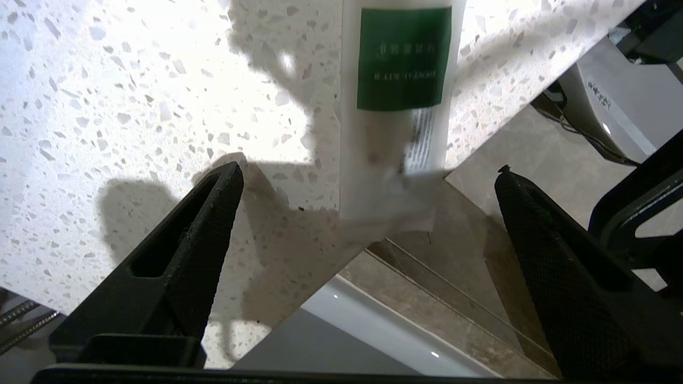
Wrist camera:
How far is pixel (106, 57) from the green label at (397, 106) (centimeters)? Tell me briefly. Straight-line distance, pixel (106, 57) to the green label at (397, 106): 9.8 cm.
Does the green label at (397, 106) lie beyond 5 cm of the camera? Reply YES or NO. YES.
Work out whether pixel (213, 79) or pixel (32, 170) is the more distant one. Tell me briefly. As for pixel (213, 79) and pixel (32, 170), the farther away is pixel (32, 170).
